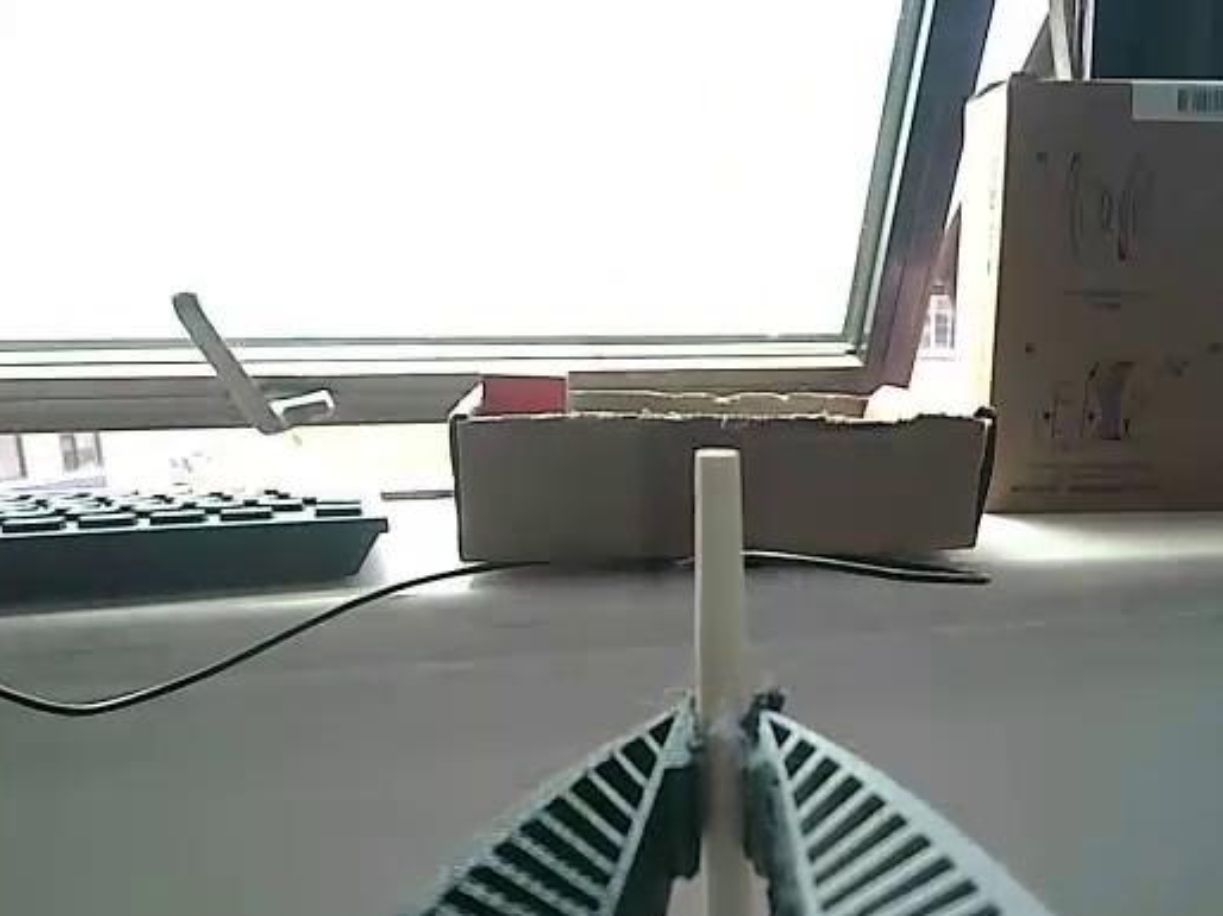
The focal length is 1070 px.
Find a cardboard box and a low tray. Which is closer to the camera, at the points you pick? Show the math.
Cardboard box: at (1193, 284), depth ≈ 46.3 cm
Low tray: at (579, 493), depth ≈ 35.8 cm
Comparison: 35.8 < 46.3
Closer to the camera: low tray
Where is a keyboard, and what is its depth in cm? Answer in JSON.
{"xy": [172, 536], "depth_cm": 33.5}
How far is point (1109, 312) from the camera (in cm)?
46.4
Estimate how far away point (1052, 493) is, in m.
0.484
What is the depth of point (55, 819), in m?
0.353
